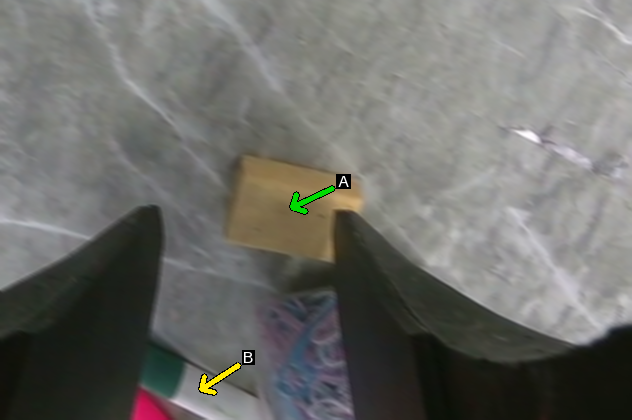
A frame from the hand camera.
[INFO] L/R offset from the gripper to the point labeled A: right 12 millimeters
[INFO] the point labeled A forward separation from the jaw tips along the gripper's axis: 8 millimeters
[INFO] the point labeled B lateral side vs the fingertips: left
